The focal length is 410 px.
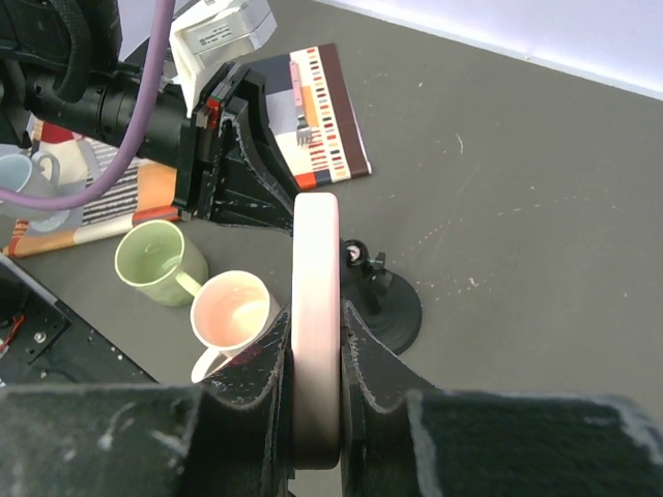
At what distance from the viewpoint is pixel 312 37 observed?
74.8cm

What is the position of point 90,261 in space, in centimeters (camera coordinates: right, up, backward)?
(-35.3, -1.4, -59.1)

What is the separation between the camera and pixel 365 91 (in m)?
0.667

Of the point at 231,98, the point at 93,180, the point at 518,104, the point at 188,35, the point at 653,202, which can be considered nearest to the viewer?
the point at 188,35

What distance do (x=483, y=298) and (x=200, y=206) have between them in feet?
1.144

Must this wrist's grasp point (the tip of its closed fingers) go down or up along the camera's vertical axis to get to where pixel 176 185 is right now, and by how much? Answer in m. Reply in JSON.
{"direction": "up", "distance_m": 0.067}

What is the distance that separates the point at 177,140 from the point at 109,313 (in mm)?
376

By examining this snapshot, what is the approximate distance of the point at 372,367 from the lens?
8.6 centimetres

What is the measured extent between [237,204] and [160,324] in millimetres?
300

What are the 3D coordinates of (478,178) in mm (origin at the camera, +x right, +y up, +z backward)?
(204, 102, -564)

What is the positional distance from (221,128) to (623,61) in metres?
0.651

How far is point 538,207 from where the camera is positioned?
53.2cm

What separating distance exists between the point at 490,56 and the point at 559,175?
0.830 feet

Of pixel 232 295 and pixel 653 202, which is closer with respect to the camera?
pixel 232 295

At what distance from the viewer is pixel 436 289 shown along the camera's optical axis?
50.1 centimetres

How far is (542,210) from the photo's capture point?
1.735 feet

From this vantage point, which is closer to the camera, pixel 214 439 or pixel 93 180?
pixel 214 439

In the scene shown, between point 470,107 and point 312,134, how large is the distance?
24.8 centimetres

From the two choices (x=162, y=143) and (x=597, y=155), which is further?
(x=597, y=155)

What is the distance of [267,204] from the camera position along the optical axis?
0.313 metres

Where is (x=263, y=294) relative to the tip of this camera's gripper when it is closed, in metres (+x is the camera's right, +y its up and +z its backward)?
(-0.074, -0.029, -0.319)

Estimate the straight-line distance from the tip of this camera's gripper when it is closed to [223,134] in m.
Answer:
0.159

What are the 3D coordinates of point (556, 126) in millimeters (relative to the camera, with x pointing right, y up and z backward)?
(328, 182, -585)

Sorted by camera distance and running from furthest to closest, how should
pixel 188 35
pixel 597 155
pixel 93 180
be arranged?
1. pixel 93 180
2. pixel 597 155
3. pixel 188 35

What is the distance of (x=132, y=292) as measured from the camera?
558mm

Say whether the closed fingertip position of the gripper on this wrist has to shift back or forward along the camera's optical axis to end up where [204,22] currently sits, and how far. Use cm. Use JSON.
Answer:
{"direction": "forward", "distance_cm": 6.2}

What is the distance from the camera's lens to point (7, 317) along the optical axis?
21.47 inches
